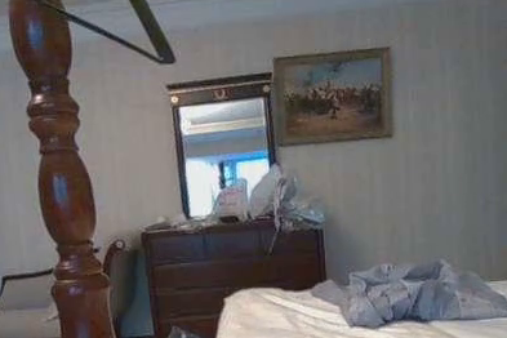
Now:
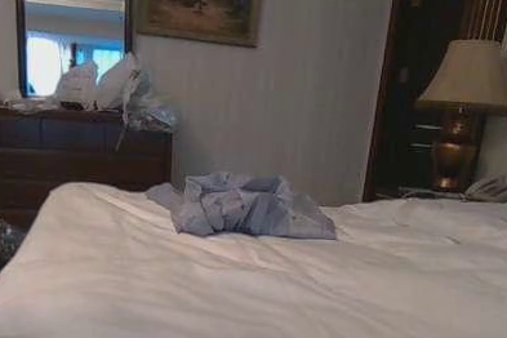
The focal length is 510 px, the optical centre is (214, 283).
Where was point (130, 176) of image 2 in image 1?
[286, 273]
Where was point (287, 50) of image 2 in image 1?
[424, 132]
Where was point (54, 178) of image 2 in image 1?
[219, 285]
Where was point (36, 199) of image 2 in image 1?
[206, 306]
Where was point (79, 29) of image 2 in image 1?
[227, 148]
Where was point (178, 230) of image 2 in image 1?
[351, 324]
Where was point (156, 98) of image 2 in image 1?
[304, 200]
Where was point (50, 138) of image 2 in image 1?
[213, 250]
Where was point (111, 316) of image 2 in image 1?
out of view
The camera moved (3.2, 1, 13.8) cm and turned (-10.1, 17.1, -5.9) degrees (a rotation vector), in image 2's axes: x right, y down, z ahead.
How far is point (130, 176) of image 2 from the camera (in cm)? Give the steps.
Same point in image 1: (286, 273)
Lens distortion: small
Corrected for the turn = (286, 273) rotated by (10.1, -17.1, 5.9) degrees = (138, 181)
Parallax in x = 138 - 130 = 8 px, too small to triangulate
Estimated depth ~ 308.4 cm
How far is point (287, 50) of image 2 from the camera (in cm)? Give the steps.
Same point in image 1: (424, 132)
Lens distortion: small
Corrected for the turn = (424, 132) rotated by (10.1, -17.1, 5.9) degrees = (287, 59)
Parallax in y = 59 - 50 = 9 px, too small to triangulate
Estimated depth ~ 355.1 cm
